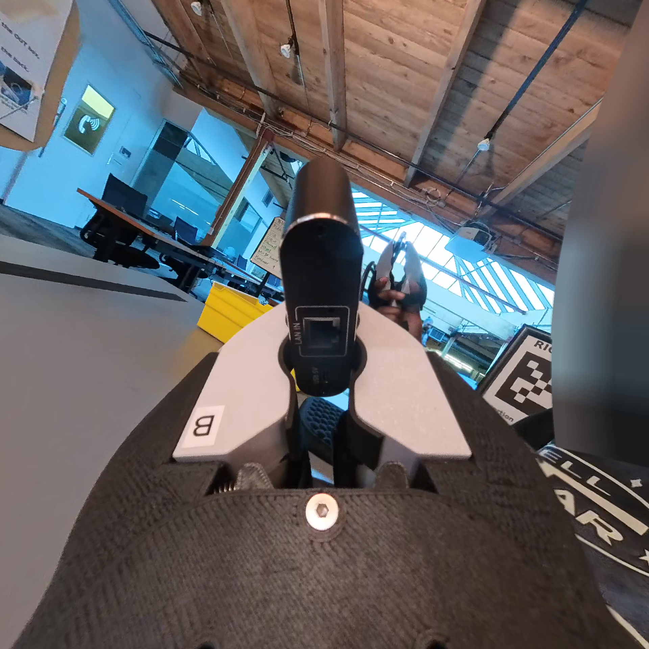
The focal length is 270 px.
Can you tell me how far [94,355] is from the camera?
29.0cm

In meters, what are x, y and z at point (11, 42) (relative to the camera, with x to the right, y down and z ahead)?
(-0.360, -0.325, 0.314)

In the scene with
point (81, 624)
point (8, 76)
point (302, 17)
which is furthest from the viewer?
point (302, 17)

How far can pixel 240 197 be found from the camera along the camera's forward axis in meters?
4.625

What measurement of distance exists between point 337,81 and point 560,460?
4.188 meters

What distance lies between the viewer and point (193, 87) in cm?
455.3

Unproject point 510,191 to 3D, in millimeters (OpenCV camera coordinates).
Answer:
(2190, -1568, 3211)

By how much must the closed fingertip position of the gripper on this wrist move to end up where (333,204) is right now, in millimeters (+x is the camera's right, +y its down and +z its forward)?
(3, -21, -73)

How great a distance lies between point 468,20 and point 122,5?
163.13 inches

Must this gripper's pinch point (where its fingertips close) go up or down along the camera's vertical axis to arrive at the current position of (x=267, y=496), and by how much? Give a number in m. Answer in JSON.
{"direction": "down", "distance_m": 0.042}

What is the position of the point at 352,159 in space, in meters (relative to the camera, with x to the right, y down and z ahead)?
(0.442, -2.648, 4.366)

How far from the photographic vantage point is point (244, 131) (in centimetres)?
460.7

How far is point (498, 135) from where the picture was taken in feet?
9.649

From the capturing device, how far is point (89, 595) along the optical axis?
0.133 ft

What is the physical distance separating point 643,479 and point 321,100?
4905 millimetres

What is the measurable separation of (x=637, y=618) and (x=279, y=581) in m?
0.239

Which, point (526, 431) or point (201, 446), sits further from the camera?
point (526, 431)

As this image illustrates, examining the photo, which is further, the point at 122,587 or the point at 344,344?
the point at 344,344

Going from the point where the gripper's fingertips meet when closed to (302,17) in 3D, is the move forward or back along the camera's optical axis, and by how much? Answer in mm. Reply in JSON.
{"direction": "forward", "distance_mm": 2735}

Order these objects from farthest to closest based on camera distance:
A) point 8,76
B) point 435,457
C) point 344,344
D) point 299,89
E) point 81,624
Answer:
point 299,89 > point 8,76 > point 344,344 > point 435,457 > point 81,624

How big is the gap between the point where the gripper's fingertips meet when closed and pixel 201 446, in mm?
93

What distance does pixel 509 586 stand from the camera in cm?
4.1

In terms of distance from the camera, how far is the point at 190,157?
4.984m

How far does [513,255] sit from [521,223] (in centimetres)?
44.0

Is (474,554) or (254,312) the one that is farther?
(254,312)

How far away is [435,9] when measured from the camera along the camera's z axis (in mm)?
2226

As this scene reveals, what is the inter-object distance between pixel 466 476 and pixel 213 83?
20.538 ft
